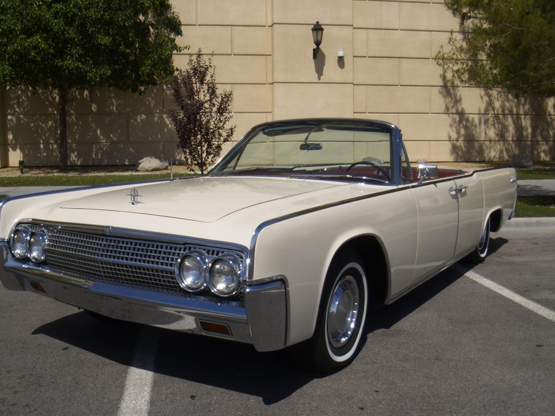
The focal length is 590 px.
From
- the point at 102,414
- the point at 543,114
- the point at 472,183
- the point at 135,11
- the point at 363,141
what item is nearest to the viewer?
the point at 102,414

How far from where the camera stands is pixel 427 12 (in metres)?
18.2

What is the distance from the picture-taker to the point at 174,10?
1728cm

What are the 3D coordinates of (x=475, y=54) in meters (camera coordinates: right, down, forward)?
(4.31, -3.35, 12.92)

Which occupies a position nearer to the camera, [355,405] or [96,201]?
[355,405]

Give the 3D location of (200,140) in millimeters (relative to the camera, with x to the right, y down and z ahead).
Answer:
(-1401, -1222, 10787)

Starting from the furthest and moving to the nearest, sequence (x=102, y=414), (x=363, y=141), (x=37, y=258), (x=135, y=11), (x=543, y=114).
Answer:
(x=543, y=114) → (x=135, y=11) → (x=363, y=141) → (x=37, y=258) → (x=102, y=414)

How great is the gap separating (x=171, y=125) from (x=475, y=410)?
1584cm

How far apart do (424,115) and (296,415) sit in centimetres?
1672

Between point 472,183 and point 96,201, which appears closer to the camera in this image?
point 96,201

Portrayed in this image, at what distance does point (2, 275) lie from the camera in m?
3.80

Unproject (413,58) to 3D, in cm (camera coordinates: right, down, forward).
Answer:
(418, -462, 1829)

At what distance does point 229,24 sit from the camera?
17329 millimetres

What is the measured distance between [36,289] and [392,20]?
16.3 m

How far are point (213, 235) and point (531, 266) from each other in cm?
466

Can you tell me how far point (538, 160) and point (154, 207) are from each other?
19.3 m

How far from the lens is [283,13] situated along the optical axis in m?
16.8

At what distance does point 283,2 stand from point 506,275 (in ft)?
41.5

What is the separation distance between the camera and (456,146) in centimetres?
1910

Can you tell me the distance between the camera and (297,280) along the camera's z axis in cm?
295

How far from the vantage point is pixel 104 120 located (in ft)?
59.1

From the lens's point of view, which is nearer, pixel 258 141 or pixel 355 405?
pixel 355 405

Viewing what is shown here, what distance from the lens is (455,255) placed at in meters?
5.11
